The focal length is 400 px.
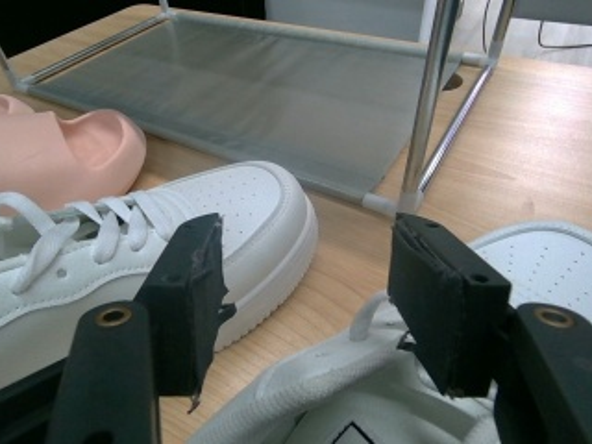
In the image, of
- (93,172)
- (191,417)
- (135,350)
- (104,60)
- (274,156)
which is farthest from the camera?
(104,60)

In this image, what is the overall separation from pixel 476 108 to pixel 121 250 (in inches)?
13.40

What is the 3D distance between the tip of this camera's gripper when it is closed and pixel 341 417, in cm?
6.6

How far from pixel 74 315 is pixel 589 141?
1.265ft

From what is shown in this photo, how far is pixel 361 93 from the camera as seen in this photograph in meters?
0.406

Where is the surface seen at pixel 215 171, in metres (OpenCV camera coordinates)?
(-0.050, -0.031, 0.245)

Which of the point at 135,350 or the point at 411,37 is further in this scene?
the point at 411,37

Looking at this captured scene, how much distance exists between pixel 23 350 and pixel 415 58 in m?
0.450

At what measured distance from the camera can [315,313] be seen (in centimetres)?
23.5

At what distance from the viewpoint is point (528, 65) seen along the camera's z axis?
0.430 m

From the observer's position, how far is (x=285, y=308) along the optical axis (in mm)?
238

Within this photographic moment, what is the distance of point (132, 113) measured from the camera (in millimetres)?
406

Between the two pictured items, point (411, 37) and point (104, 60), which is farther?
point (411, 37)

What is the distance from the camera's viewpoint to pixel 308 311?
0.236 meters

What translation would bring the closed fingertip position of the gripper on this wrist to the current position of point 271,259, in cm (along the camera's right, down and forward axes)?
(-1.6, 1.4, 10.1)

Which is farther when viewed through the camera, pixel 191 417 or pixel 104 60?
pixel 104 60

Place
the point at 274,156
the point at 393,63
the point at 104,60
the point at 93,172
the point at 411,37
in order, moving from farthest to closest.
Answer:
the point at 411,37, the point at 104,60, the point at 393,63, the point at 274,156, the point at 93,172

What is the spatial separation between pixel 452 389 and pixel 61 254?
14.6 cm

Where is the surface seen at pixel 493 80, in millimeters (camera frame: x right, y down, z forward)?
(197, -142, 413)

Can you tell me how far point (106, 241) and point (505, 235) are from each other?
182 millimetres

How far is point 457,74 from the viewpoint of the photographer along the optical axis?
42.7cm

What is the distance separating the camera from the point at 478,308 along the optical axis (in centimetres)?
7.2

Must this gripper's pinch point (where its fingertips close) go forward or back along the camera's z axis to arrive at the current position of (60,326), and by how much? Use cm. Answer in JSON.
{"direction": "forward", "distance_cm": 3.7}

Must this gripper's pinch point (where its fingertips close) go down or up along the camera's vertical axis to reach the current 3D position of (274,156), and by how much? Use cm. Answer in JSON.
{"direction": "up", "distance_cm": 6.2}

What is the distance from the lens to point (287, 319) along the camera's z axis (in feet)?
0.764

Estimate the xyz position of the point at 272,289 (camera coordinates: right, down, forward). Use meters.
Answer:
(-0.013, 0.037, 0.221)

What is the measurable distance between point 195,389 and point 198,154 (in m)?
0.300
